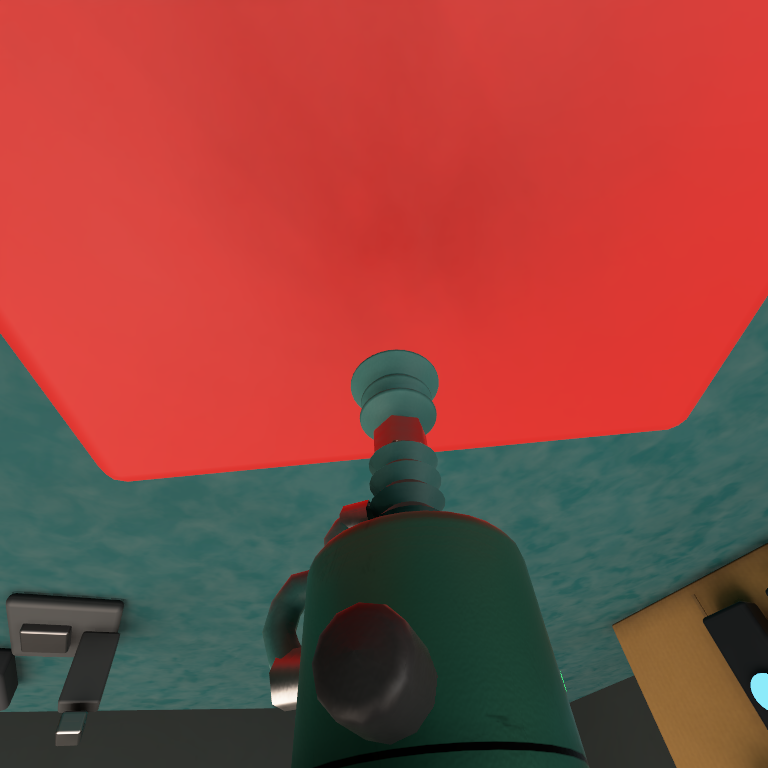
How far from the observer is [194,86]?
0.117 m

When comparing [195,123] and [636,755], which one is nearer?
[195,123]

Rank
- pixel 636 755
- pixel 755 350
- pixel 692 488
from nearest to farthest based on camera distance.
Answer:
1. pixel 755 350
2. pixel 692 488
3. pixel 636 755

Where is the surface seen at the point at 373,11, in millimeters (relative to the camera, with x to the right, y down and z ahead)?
(-3, -93, 110)

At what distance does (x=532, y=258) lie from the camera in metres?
0.162

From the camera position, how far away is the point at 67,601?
23.82 inches

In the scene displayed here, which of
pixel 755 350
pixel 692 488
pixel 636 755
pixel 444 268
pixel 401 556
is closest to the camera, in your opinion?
pixel 401 556

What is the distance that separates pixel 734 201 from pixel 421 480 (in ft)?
0.513

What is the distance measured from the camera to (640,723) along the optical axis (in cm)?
187.0

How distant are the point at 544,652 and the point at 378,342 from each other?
0.133m

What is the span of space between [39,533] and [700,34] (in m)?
0.676

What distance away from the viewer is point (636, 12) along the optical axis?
11.6 cm

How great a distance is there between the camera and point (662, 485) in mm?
590

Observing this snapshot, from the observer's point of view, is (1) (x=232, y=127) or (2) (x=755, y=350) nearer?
(1) (x=232, y=127)

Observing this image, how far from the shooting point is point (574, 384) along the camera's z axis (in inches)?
8.24

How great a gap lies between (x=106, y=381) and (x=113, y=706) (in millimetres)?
1163

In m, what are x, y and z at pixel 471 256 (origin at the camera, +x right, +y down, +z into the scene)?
(0.031, -0.046, 0.159)

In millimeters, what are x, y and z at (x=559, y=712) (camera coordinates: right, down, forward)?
(22, 41, 55)

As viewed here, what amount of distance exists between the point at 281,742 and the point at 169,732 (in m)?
0.471

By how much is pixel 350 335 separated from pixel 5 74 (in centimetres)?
12.0

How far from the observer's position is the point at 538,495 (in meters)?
0.573

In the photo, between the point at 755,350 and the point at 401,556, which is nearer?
the point at 401,556

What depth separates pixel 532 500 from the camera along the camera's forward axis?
1.901ft
